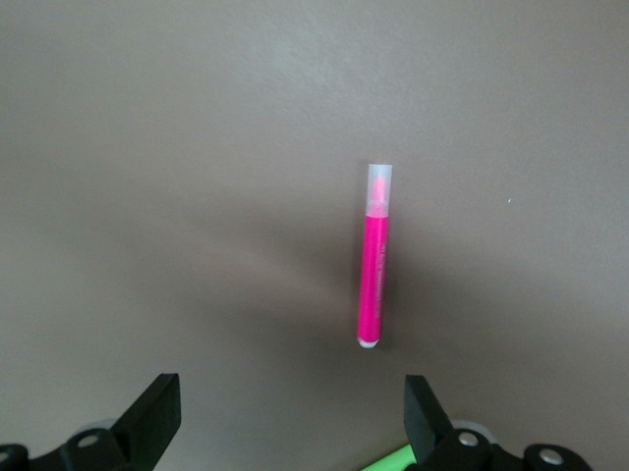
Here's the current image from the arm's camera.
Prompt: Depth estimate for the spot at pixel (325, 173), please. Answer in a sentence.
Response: The depth is 26.6 centimeters.

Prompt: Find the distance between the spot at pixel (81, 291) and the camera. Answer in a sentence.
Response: The camera is 30.6 centimeters from the spot at pixel (81, 291).

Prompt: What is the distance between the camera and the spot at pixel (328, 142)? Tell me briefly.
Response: Estimated at 26.2 centimeters.

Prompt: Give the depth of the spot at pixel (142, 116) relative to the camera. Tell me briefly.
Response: Depth: 27.0 centimeters.

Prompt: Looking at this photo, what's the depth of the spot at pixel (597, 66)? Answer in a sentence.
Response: Its depth is about 23.5 centimeters.

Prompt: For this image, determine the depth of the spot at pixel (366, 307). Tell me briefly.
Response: 27.6 centimeters, roughly.

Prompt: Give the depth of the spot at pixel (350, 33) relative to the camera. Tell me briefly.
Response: Roughly 24.5 centimeters.

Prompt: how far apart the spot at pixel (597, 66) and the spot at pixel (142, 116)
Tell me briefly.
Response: Estimated: 30.2 centimeters.

